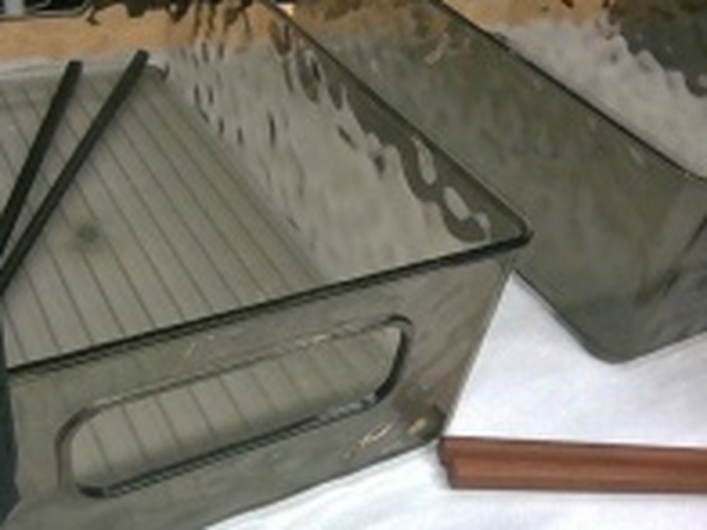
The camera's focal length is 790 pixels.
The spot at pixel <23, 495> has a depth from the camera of 6.1 inches.
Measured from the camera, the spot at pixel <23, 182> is 11.6 inches away.
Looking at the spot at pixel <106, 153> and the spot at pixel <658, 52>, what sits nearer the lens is the spot at pixel <106, 153>.
